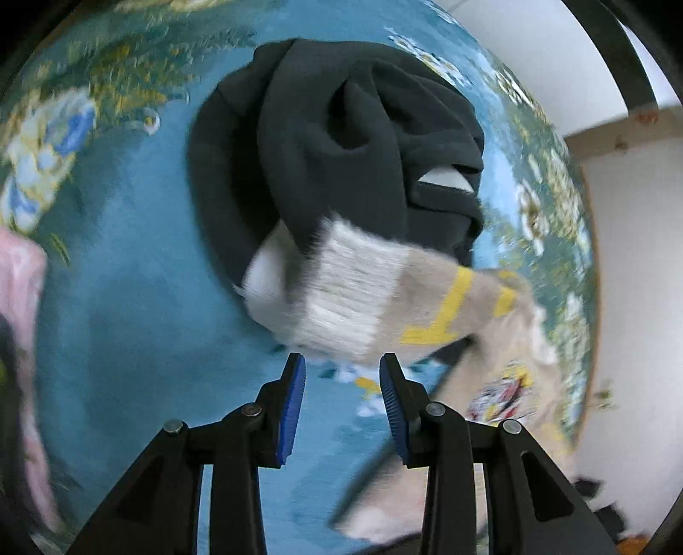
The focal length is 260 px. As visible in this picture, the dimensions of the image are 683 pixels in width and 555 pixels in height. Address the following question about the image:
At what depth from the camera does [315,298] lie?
0.145 metres

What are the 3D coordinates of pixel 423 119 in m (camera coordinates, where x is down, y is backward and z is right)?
(-0.155, -0.190, 0.076)

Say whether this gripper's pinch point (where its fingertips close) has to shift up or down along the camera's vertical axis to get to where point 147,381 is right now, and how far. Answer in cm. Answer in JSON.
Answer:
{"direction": "down", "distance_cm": 4.1}

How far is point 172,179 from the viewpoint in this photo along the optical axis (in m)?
0.185

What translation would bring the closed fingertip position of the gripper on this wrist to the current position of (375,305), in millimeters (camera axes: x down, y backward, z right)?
(-26, -23, 22)

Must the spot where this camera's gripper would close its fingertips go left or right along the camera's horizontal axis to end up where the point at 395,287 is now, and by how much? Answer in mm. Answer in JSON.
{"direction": "right", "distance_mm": 33}

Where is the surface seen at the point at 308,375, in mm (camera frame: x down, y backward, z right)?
(75, -226, -28)

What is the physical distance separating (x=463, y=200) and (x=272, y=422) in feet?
0.740

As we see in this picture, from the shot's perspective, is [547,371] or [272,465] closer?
[272,465]

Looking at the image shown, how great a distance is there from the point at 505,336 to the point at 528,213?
11.29 inches

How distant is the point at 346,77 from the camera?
0.172 m

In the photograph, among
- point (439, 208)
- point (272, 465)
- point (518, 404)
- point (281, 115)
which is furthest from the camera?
point (518, 404)

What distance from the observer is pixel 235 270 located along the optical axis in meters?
0.185

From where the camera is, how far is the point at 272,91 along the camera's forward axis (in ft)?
0.513

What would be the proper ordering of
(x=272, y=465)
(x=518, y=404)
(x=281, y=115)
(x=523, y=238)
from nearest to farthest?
(x=272, y=465)
(x=281, y=115)
(x=518, y=404)
(x=523, y=238)

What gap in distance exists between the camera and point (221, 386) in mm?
194

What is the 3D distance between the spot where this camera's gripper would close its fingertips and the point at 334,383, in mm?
117

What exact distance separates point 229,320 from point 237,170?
124 millimetres

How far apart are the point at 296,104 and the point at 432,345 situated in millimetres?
210

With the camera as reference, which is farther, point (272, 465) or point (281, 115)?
point (281, 115)

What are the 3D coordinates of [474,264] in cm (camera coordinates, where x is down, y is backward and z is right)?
(-3.6, -32.3, 18.5)

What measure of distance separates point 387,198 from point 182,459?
176mm

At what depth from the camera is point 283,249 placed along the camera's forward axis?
0.186m

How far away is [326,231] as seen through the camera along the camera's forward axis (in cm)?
13.9

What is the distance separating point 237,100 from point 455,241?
0.753 ft

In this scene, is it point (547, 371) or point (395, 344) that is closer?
point (395, 344)

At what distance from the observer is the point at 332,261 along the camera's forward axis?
0.459 ft
